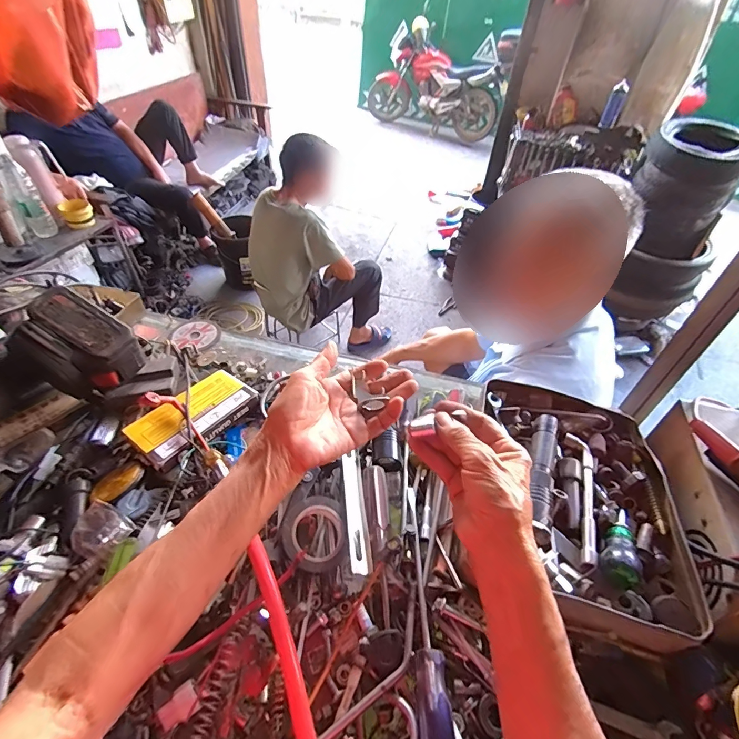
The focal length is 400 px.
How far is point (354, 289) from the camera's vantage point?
5.761ft

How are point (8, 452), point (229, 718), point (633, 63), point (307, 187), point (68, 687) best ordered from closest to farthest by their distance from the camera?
point (68, 687), point (229, 718), point (8, 452), point (307, 187), point (633, 63)

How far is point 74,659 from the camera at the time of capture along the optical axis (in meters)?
0.254

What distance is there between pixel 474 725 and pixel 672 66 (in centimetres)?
260.6

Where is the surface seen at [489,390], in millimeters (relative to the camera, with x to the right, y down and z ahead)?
(151, 25, 504)

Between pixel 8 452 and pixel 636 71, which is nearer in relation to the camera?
pixel 8 452

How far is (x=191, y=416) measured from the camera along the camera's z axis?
0.460m

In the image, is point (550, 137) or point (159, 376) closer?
point (159, 376)

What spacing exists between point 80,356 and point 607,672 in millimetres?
565

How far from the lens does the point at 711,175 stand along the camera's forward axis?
1552 mm

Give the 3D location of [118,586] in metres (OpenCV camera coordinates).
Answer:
(-0.178, 0.153, 0.281)

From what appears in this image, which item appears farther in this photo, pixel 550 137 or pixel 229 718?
pixel 550 137

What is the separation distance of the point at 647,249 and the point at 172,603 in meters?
2.189

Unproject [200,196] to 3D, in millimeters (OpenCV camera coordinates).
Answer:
(-878, -896, 2039)

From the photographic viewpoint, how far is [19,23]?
168 mm

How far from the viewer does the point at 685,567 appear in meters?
0.367

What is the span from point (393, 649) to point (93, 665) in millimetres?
215

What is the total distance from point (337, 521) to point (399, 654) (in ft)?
0.390

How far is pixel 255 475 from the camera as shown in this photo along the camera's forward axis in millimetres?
329

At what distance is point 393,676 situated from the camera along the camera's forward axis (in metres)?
0.321

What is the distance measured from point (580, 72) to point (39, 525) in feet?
8.919

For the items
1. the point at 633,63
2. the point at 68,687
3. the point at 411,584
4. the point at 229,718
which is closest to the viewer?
the point at 68,687

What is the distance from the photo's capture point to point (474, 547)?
30.2 centimetres
